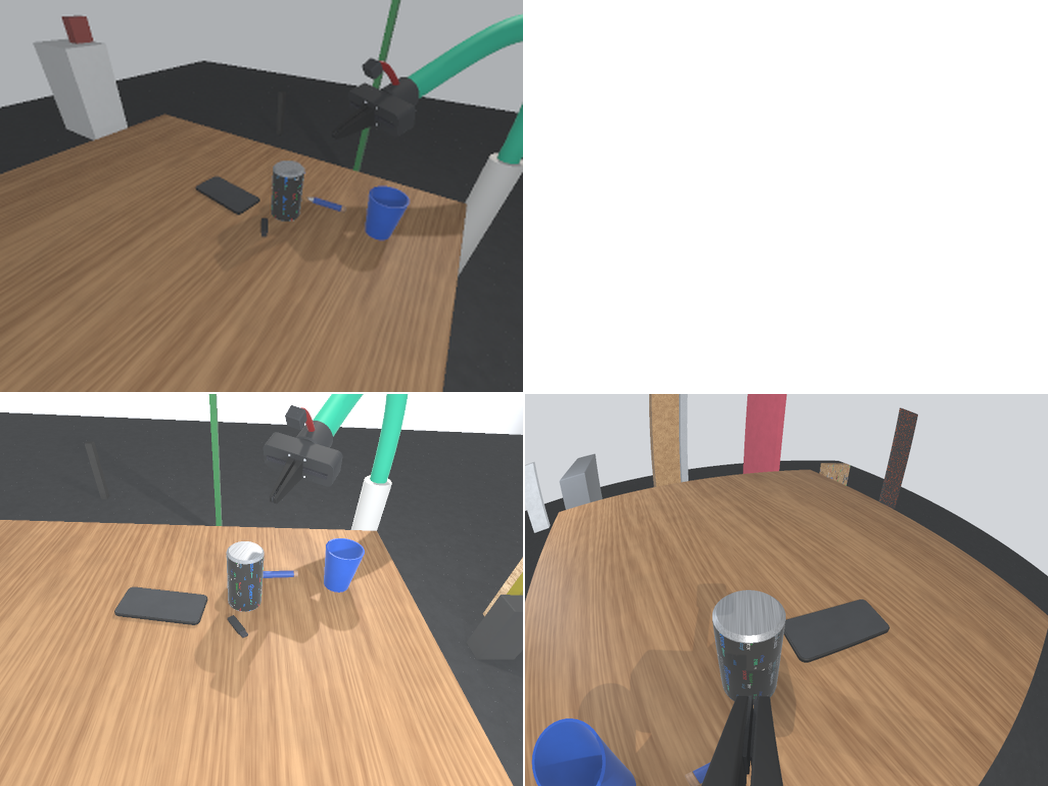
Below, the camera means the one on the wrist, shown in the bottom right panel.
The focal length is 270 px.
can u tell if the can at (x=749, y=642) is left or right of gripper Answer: left
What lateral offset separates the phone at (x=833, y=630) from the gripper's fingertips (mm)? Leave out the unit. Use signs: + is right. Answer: 95
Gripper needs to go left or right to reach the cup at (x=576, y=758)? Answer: left
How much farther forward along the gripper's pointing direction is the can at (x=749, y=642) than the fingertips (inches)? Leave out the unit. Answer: 3.6
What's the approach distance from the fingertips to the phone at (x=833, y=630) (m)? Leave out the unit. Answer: 0.246
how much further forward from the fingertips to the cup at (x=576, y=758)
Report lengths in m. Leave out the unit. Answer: 0.019
